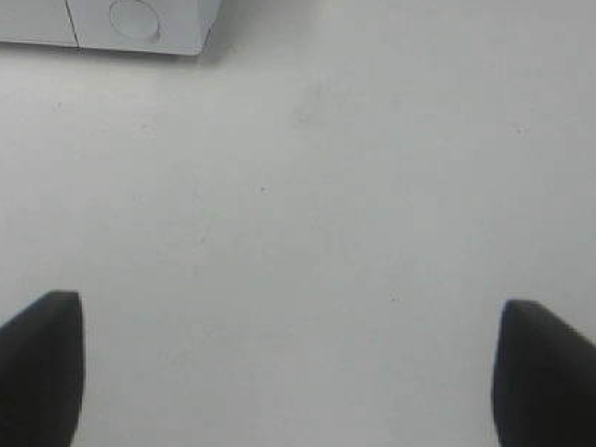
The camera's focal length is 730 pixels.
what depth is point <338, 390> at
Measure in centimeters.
37.8 centimeters
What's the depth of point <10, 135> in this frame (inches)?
19.2 inches
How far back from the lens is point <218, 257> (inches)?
16.8 inches
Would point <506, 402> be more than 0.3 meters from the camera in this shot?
no
